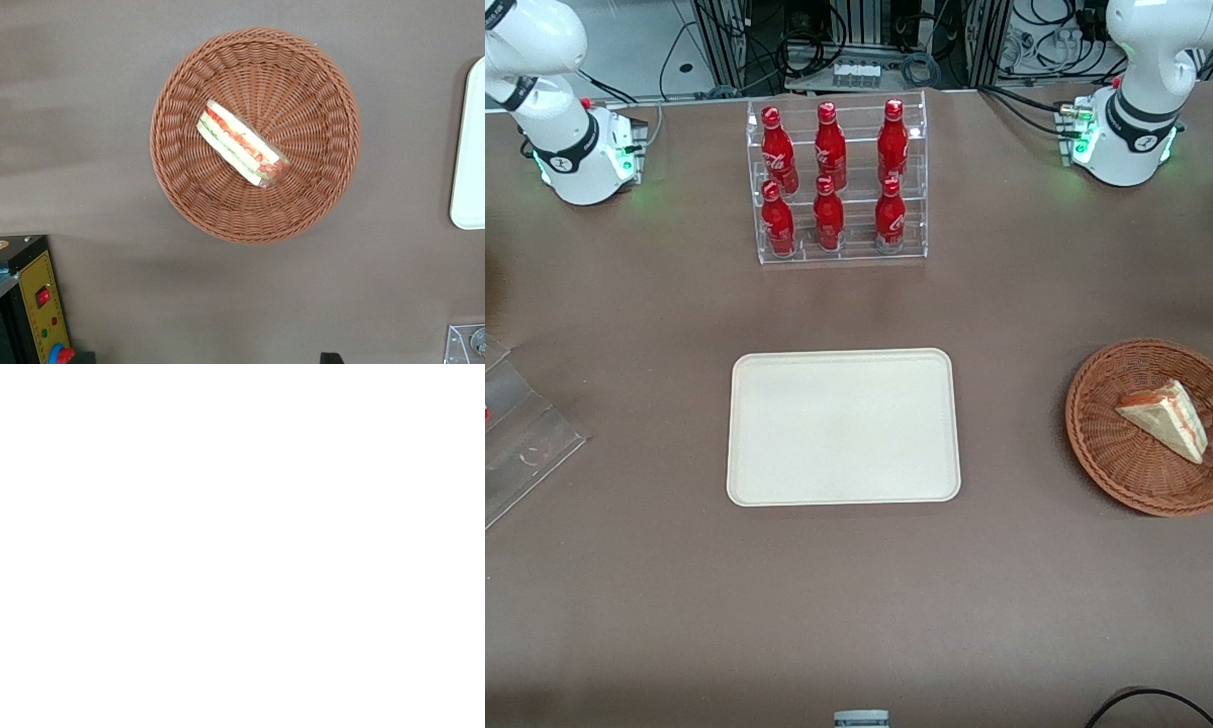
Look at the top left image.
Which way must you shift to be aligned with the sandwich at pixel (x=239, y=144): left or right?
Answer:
The sandwich at pixel (x=239, y=144)? right.
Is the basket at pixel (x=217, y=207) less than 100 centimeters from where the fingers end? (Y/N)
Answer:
Y.
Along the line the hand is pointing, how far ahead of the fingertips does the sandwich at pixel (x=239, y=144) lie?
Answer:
34.4 centimeters ahead.
